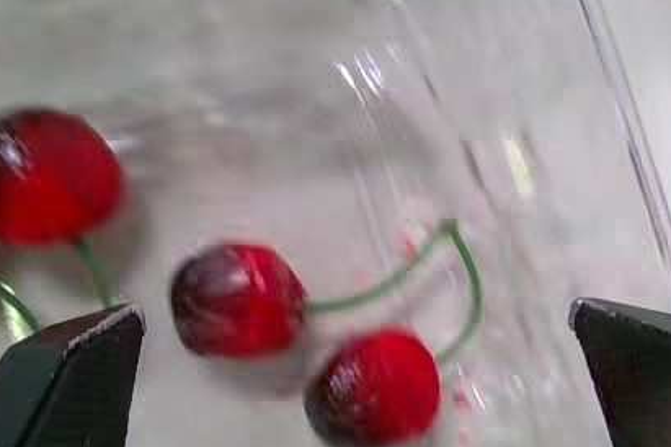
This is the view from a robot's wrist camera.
**Tell me the width of the cherry at (239, 299) in the real world.
(A) 324 mm
(B) 149 mm
(C) 31 mm
(D) 68 mm**
C

**Camera distance of the cherry at (239, 299)?
(A) 430 mm
(B) 144 mm
(C) 207 mm
(D) 299 mm**
B

